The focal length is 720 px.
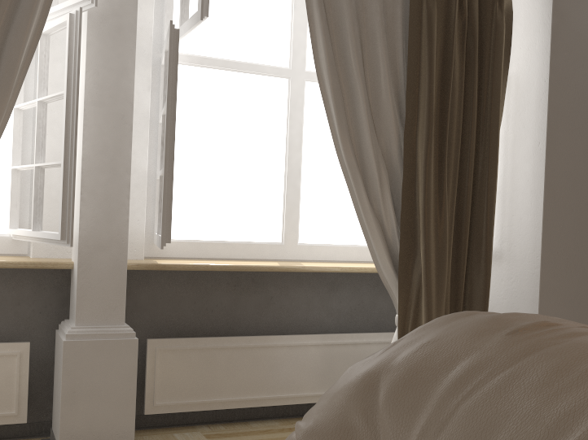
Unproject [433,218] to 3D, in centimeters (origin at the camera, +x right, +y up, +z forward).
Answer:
(60, 1, 309)

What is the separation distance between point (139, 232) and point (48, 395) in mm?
844

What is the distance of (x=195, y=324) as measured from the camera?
3.54 meters

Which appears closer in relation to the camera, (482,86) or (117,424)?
(117,424)

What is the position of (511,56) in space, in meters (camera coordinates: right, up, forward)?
(1.05, 0.79, 3.49)

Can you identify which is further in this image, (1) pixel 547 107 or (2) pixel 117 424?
(1) pixel 547 107

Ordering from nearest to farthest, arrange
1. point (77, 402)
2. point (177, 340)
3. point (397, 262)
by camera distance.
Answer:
point (77, 402)
point (397, 262)
point (177, 340)

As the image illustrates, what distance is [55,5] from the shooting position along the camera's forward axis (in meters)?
3.06

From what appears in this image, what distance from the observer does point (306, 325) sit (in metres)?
3.77

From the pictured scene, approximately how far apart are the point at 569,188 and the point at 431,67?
0.88 meters

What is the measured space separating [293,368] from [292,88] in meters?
1.46

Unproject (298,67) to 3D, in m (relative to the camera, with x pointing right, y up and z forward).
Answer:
(0.02, 0.81, 3.86)

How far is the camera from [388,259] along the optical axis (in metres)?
3.12

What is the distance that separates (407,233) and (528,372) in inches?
93.7

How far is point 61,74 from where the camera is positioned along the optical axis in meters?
3.28

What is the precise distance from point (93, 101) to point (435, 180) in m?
1.47

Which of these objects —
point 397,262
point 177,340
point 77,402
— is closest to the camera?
point 77,402

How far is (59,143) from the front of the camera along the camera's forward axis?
3278 millimetres

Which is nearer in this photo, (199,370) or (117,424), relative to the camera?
(117,424)

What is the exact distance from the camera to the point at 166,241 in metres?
2.92

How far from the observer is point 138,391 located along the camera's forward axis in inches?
135

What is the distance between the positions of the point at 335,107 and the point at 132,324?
4.59 ft

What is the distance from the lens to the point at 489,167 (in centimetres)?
321
